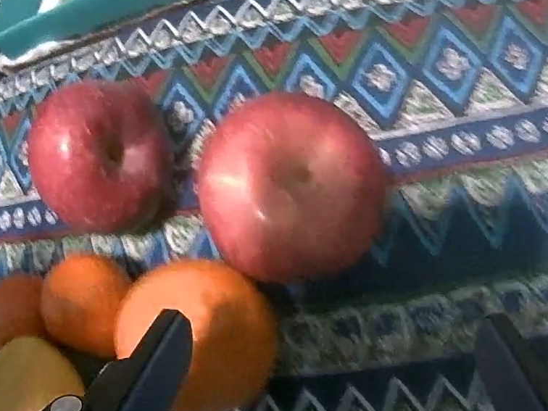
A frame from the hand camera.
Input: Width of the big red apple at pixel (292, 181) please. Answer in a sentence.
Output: The big red apple at pixel (292, 181) has a width of 6.5 cm.
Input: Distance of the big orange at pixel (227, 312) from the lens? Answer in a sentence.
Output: The depth of the big orange at pixel (227, 312) is 14.4 cm.
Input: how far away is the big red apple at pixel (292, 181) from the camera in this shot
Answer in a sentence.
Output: In camera coordinates, the big red apple at pixel (292, 181) has a depth of 14.5 cm.
